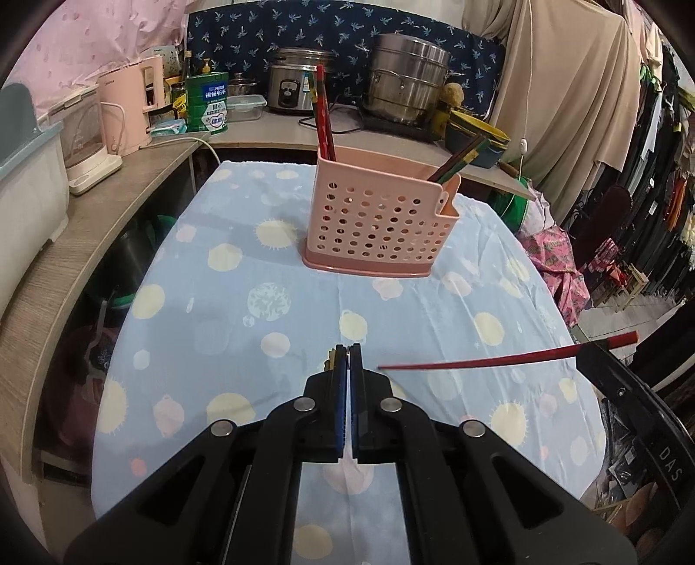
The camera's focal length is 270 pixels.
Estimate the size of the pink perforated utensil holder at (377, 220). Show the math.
Actual size: about 16.0 cm
Edges: (373, 276), (393, 156)
Apparent size = sqrt((393 - 373)^2 + (276 - 156)^2) = 122 px
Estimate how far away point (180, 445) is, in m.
0.172
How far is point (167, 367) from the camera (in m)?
0.217
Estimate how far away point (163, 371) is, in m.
0.213
